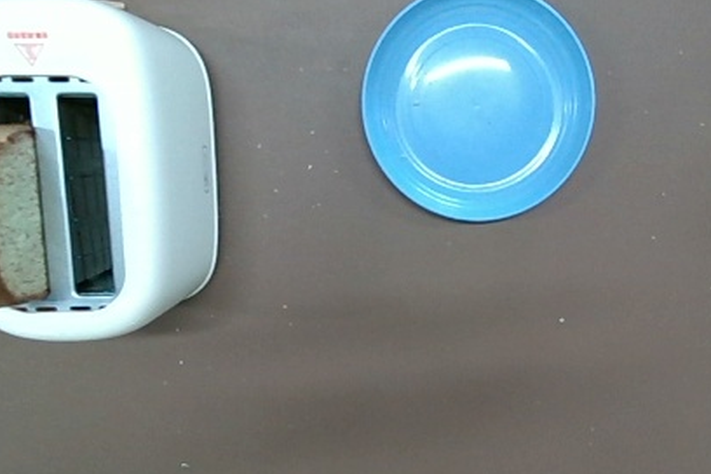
Pick the blue plate at (480, 100) as your reference: is the toaster to the left or to the right in the frame? -> left
For grasp planning: is the width of the blue plate at (480, 100) less than 40cm? -> Yes.
